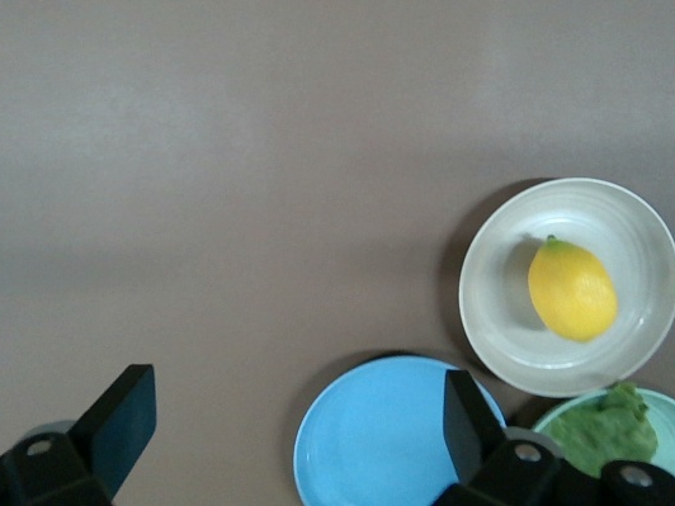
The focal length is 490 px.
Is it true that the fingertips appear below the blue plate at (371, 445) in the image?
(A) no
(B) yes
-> (A) no
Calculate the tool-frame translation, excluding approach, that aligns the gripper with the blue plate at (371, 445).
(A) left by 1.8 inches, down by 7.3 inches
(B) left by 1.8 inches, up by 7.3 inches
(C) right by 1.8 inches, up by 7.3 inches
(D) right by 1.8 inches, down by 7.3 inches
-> (D) right by 1.8 inches, down by 7.3 inches
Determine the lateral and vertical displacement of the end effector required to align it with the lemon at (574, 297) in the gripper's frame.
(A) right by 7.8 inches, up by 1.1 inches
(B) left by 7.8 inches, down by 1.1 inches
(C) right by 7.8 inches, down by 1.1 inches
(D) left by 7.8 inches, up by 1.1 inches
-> (C) right by 7.8 inches, down by 1.1 inches
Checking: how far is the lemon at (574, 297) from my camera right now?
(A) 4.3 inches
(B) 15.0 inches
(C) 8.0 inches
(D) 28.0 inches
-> (B) 15.0 inches
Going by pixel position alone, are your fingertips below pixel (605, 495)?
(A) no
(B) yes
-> (A) no
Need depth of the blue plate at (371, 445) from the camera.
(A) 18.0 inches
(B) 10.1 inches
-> (A) 18.0 inches
